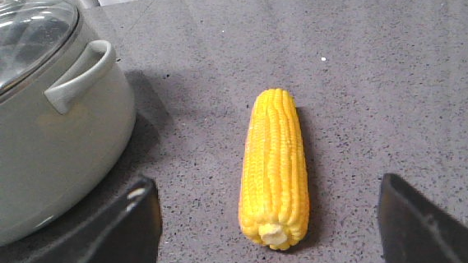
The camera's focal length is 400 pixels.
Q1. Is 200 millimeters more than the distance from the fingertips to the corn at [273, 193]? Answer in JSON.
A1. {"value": true}

